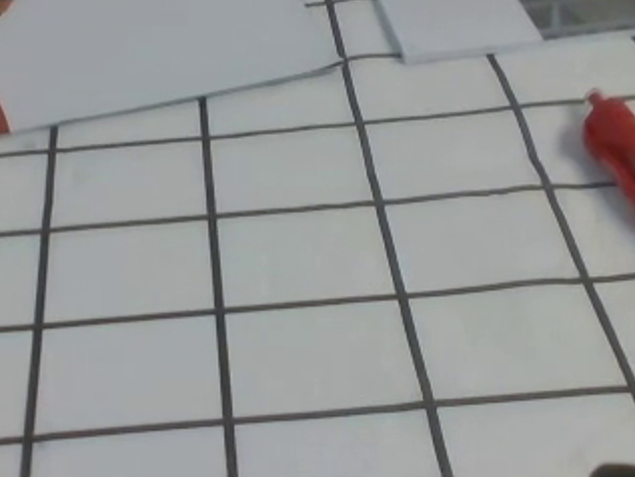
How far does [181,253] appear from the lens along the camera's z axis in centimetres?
33.7

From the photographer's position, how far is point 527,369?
300mm

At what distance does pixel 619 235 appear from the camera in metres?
0.34

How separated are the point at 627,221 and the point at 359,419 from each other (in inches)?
4.10

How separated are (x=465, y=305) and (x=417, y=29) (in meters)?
0.14

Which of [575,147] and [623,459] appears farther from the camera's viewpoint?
[575,147]

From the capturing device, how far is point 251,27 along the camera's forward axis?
42.9 centimetres

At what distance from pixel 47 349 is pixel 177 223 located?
0.193 feet

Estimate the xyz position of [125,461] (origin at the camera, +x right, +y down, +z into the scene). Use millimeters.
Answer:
(-45, 52, 279)

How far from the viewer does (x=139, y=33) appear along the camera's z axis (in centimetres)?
42.8

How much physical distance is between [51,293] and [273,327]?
0.06m

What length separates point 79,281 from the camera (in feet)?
1.08

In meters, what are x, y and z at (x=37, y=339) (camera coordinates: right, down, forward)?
(-0.073, 0.026, 0.311)

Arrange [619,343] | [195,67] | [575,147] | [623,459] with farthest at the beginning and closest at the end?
[195,67] → [575,147] → [619,343] → [623,459]

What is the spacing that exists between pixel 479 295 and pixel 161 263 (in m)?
0.09

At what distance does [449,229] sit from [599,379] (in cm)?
6.6

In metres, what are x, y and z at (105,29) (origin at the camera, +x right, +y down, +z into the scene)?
(-0.075, -0.074, 0.430)

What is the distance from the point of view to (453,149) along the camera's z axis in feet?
1.22

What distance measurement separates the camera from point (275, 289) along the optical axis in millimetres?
325

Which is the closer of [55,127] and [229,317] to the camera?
[229,317]

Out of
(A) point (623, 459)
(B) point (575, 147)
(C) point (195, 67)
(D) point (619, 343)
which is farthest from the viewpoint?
(C) point (195, 67)

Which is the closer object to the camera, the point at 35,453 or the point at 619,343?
the point at 35,453

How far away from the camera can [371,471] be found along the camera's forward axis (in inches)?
10.86
